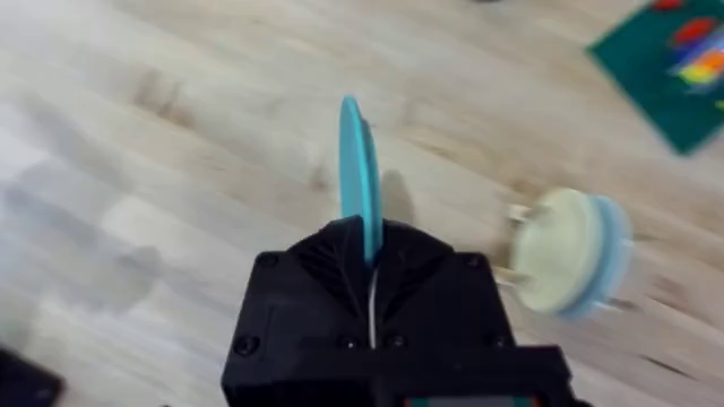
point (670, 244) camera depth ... 0.436 m
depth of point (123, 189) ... 0.456 m
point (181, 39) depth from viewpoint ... 0.477 m
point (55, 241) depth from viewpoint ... 0.450 m
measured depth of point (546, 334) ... 0.428 m
